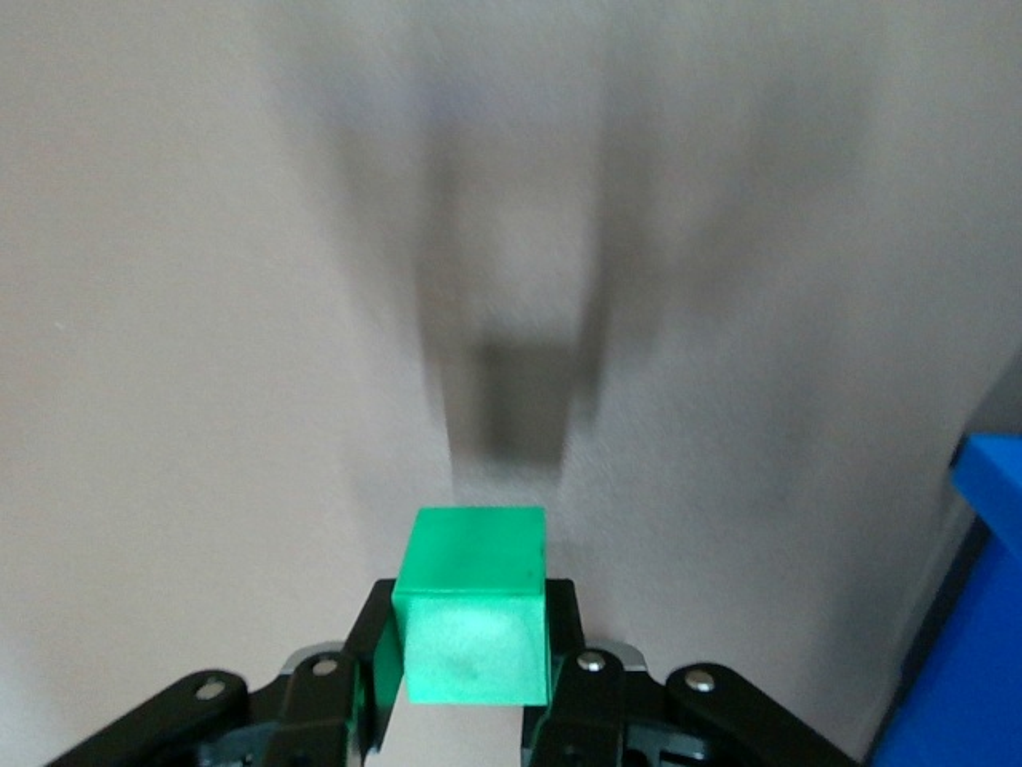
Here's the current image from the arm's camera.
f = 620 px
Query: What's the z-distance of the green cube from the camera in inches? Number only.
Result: 5.6
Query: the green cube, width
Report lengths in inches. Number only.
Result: 1.4
